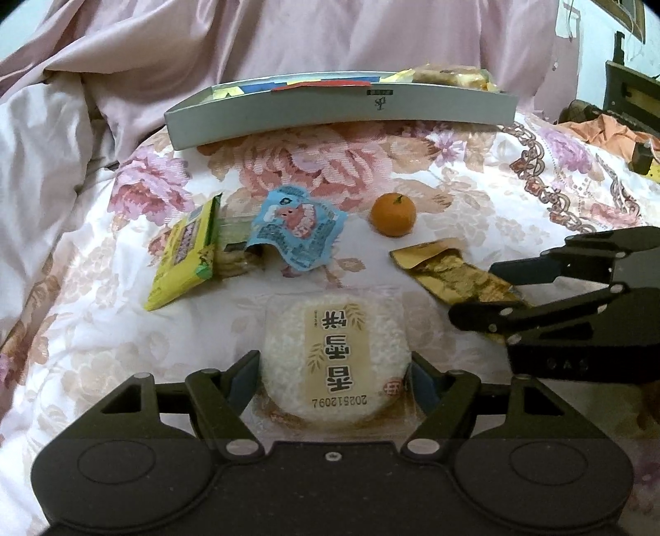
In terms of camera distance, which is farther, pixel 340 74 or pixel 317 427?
pixel 340 74

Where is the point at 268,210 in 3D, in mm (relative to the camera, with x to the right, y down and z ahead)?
(-49, -55, 222)

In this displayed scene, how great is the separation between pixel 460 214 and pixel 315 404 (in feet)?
0.698

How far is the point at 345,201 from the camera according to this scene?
10.52 inches

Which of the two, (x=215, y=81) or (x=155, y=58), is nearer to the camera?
(x=155, y=58)

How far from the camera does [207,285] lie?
0.648ft

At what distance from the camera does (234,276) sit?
0.204 metres

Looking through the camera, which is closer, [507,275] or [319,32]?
[507,275]

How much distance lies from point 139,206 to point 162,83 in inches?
9.49

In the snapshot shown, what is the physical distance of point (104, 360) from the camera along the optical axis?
141 millimetres

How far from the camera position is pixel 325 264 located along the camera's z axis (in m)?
0.216

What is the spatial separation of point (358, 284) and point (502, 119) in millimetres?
244

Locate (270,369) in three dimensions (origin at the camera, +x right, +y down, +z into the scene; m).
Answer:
(-0.028, 0.038, 0.132)

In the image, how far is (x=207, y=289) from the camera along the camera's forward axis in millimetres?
195

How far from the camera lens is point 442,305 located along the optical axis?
7.34 inches

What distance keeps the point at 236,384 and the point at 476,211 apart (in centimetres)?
24.9

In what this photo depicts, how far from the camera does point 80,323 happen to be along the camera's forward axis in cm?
17.4

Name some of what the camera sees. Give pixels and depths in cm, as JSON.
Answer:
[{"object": "grey box", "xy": [342, 114], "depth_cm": 23.1}, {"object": "floral quilt", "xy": [474, 173], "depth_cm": 29.9}, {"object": "rice cake", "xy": [336, 363], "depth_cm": 13.1}]
